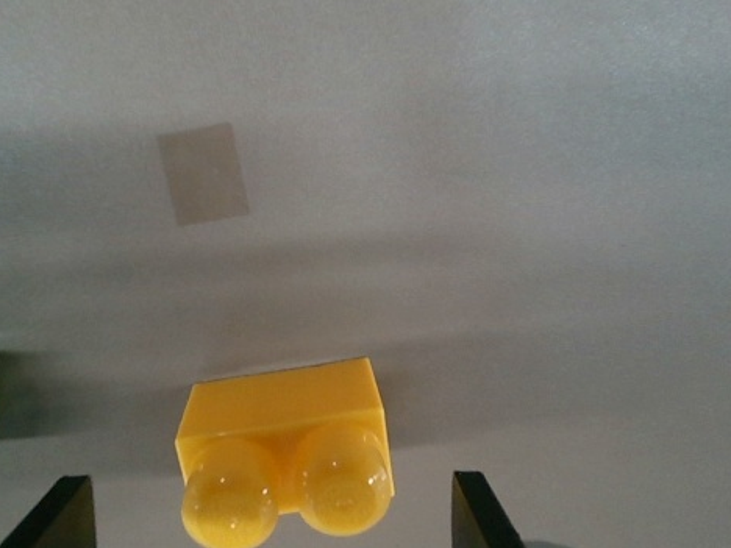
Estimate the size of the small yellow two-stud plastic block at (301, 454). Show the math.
Actual size ≈ 6.2 cm
Endpoints: (183, 473), (386, 441)
Apparent size = √((386 − 183)² + (473 − 441)²) = 206 px
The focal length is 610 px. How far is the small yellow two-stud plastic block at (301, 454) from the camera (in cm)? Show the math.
Distance = focal length × actual size ÷ apparent size = 610 × 6.2 ÷ 206 = 18.4 cm
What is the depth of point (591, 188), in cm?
20.4
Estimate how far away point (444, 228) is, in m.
0.205
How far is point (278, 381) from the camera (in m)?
0.209
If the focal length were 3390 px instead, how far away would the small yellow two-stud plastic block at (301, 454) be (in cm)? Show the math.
Distance = focal length × actual size ÷ apparent size = 3390 × 6.2 ÷ 206 = 102.0 cm
